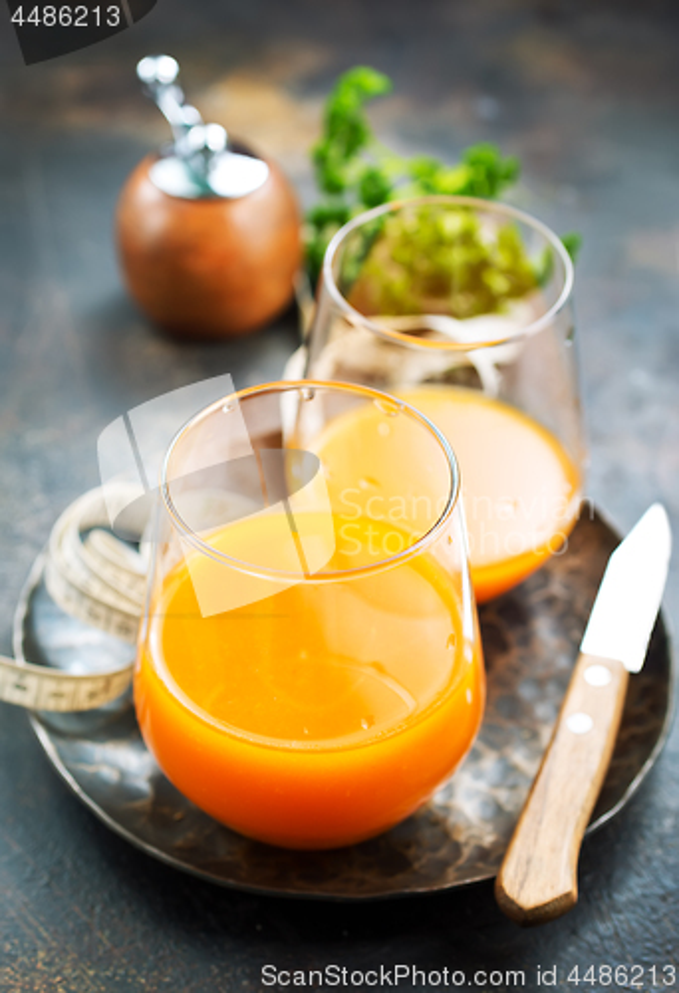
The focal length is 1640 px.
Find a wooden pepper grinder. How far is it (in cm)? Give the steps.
Position in the image: (205, 225)
Edge pixels: (161, 56), (235, 334)
Span in the image = √((235 − 161)² + (334 − 56)²) = 288 px
True span ≈ 12.0 cm
Depth = focal length × true span / span in the image = 1640 × 12.0 / 288 = 68.3 cm
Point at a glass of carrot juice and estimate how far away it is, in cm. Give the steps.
Position in the image: (310, 616)
Edge pixels: (306, 847), (310, 382)
Span in the image = √((310 − 306)² + (847 − 382)²) = 465 px
True span ≈ 12.9 cm
Depth = focal length × true span / span in the image = 1640 × 12.9 / 465 = 45.5 cm
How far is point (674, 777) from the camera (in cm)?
52.3
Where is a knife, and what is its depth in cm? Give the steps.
Position in the image: (586, 727)
Edge pixels: (523, 922), (658, 505)
Span in the image = √((658 − 523)² + (922 − 505)²) = 438 px
True span ≈ 12.9 cm
Depth = focal length × true span / span in the image = 1640 × 12.9 / 438 = 48.3 cm
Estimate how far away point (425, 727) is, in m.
0.450
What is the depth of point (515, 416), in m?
0.578
